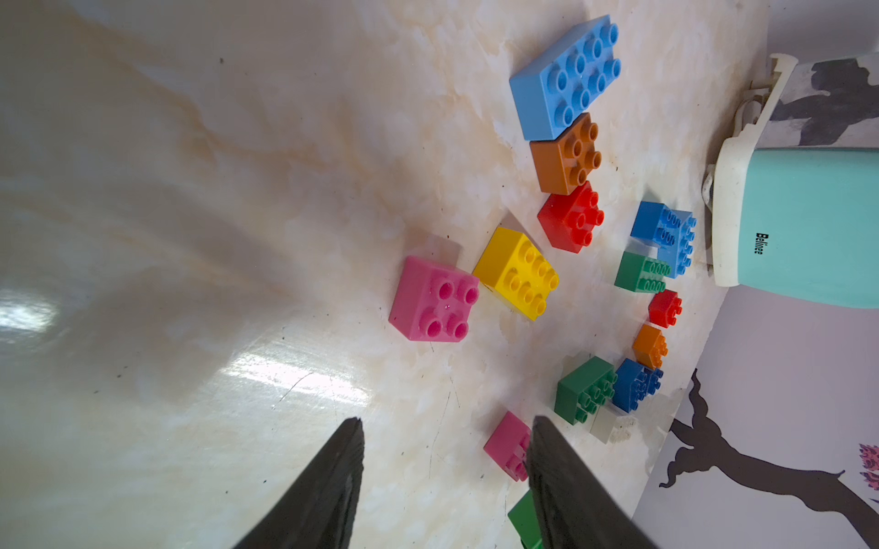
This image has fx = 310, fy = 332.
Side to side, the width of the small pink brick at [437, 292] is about 3.5cm.
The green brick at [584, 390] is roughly 3.9cm across.
